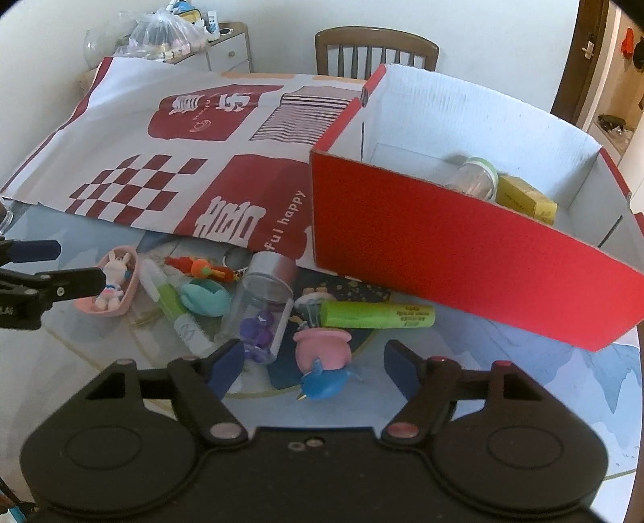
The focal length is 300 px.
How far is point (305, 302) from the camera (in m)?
0.198
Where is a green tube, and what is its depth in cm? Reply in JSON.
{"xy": [343, 315], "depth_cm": 18.3}
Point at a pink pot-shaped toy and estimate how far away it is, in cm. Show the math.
Pixel: (327, 345)
Edges: (295, 353), (348, 345)
Span in the image = √((348 − 295)² + (353 − 345)²) = 54 px
Real span ≈ 3.3 cm
Depth = focal length × real span / span in the image = 300 × 3.3 / 54 = 18.3 cm
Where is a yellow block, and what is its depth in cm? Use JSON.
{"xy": [515, 193], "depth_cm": 24.7}
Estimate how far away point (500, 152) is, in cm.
28.2
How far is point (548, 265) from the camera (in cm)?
13.8
